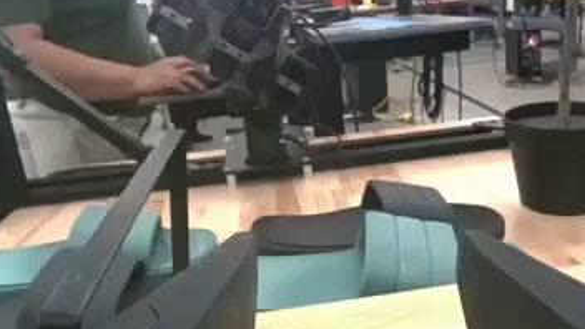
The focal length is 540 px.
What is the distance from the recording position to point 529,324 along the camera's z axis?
0.252ft

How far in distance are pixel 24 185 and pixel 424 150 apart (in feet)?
1.87

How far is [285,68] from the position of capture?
23.20 inches

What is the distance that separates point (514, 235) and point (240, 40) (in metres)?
0.34

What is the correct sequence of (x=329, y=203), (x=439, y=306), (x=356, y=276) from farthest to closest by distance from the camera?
(x=329, y=203) > (x=356, y=276) > (x=439, y=306)

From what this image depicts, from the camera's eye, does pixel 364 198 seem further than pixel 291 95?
No

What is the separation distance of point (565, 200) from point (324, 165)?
332mm

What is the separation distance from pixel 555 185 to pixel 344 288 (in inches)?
10.45

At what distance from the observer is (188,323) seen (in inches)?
2.67

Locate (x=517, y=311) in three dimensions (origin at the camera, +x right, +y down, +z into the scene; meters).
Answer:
(0.034, 0.022, 0.080)

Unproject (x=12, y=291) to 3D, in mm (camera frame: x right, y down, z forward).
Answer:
(-246, 112, 480)

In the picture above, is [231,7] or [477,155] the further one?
[477,155]

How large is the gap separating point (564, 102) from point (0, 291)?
0.58 m

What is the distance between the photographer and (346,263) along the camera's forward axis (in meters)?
0.46

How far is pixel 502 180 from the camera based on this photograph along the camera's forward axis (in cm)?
66.0

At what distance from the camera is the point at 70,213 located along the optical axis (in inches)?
28.50

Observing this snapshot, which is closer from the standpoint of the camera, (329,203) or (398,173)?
(329,203)

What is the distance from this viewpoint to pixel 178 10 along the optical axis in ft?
1.87

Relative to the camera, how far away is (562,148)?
1.695ft

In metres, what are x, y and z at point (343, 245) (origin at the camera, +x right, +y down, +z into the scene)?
(0.046, 0.072, 0.483)

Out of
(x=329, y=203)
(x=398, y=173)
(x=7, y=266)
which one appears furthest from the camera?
(x=398, y=173)

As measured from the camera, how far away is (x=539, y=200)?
0.56 m

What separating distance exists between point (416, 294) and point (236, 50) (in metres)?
0.33
